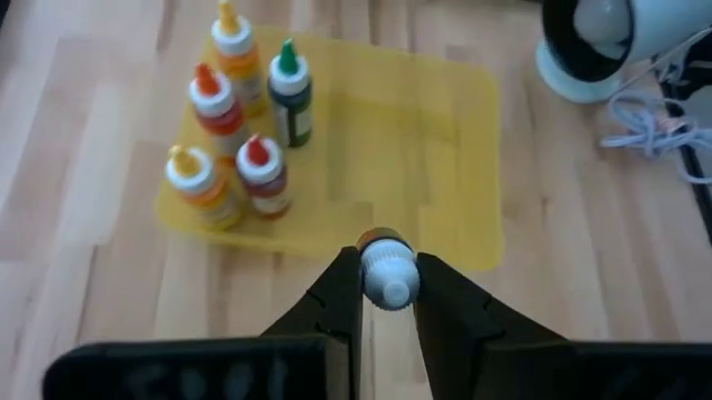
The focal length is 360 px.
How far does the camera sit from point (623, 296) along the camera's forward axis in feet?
1.129

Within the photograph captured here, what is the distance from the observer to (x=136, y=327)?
0.280 meters

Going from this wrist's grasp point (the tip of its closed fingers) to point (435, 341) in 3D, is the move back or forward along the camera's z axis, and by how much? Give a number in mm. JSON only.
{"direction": "back", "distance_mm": 30}

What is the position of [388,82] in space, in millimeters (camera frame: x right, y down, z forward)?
(32, -129, 384)

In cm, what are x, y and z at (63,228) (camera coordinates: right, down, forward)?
(-24.5, 2.1, 29.6)

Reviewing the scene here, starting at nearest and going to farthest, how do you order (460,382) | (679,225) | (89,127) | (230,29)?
(460,382), (230,29), (89,127), (679,225)

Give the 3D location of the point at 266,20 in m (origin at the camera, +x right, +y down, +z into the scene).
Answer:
(-0.101, -0.199, 0.390)

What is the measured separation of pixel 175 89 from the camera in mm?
349

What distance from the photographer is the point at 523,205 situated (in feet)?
1.185

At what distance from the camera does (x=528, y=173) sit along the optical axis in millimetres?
373

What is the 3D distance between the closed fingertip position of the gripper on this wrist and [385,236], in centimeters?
0.9

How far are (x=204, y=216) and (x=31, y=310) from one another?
15.7 cm

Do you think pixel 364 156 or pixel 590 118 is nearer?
pixel 364 156

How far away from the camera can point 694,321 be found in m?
0.345

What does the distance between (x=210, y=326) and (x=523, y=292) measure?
0.904 ft

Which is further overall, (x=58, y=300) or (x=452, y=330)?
(x=58, y=300)

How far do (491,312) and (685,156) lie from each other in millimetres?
488

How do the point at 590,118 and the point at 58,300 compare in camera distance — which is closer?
the point at 58,300

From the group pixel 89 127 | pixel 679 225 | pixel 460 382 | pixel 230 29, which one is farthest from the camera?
pixel 679 225

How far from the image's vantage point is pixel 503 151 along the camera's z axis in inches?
14.90

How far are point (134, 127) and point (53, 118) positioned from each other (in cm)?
6.9

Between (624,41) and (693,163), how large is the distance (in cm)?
18.7

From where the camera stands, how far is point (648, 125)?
1.187ft

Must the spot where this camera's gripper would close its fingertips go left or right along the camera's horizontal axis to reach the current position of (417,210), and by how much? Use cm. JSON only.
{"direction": "right", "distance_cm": 4.6}

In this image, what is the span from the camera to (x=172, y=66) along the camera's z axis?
357 mm

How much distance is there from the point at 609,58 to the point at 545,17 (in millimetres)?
73

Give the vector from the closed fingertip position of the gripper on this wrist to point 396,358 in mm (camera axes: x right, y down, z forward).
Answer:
(21, 110, 190)
